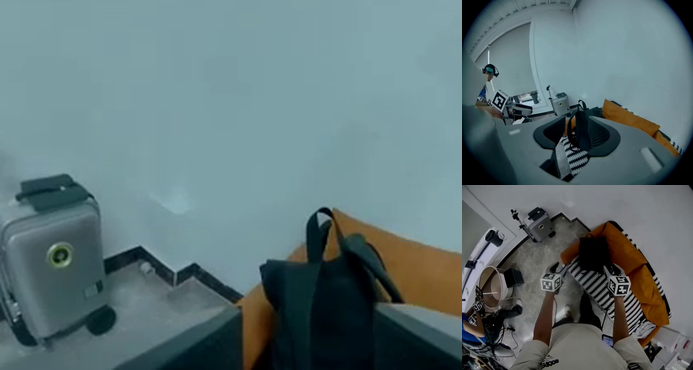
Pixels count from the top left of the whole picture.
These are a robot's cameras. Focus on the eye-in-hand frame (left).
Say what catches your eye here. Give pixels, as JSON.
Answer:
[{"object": "backpack", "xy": [323, 342]}]

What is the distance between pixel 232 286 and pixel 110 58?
1.103 meters

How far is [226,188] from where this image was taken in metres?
1.122

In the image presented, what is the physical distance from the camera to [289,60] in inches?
33.43

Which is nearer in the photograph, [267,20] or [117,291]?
[267,20]

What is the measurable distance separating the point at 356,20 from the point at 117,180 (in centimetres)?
112.2

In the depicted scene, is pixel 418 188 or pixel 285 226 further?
pixel 285 226

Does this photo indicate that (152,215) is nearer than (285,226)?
No

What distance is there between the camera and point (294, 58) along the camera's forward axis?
2.743 ft

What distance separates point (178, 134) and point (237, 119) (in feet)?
1.161

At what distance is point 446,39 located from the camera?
516mm

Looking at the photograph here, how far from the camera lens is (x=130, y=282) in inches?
50.65

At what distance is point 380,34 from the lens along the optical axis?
640mm

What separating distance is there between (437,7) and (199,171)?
1125 mm

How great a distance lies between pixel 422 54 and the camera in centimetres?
57.1

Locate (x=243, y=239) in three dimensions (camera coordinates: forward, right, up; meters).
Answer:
(1.117, 0.050, -0.236)

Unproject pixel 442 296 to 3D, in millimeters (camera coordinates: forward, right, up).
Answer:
(457, 511, -293)

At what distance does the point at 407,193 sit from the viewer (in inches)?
26.28
